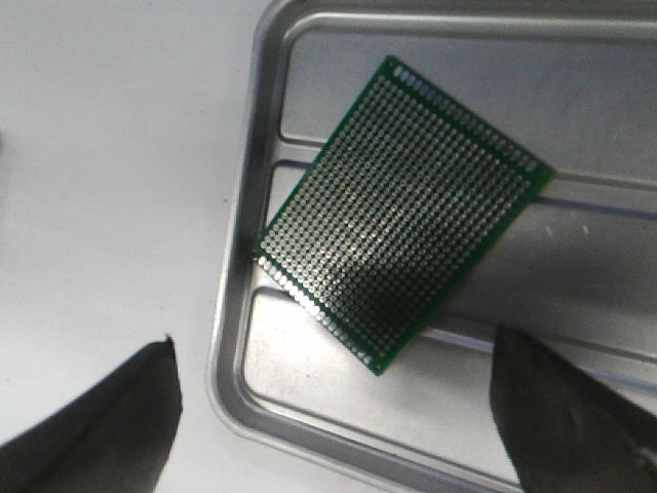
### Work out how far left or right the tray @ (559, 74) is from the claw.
6.1 cm right.

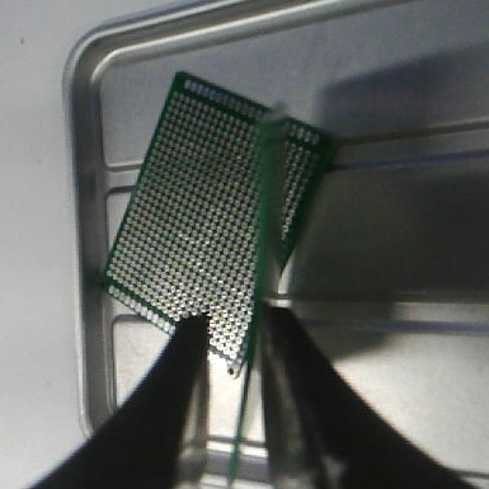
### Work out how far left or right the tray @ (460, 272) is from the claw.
5.8 cm right.

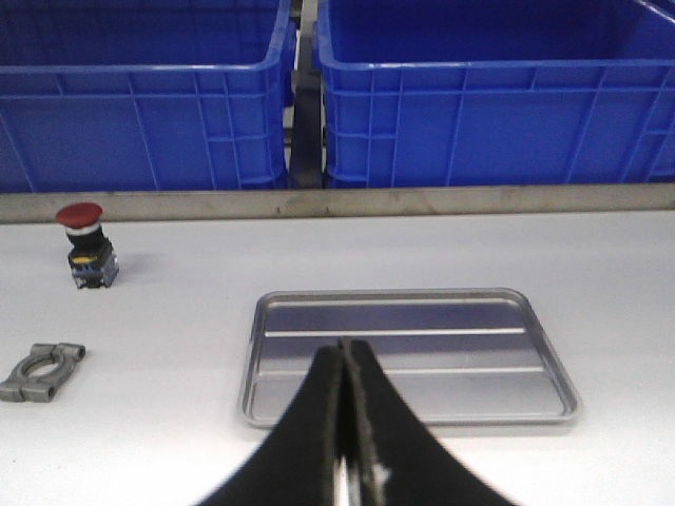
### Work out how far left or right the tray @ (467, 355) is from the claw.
9.9 cm right.

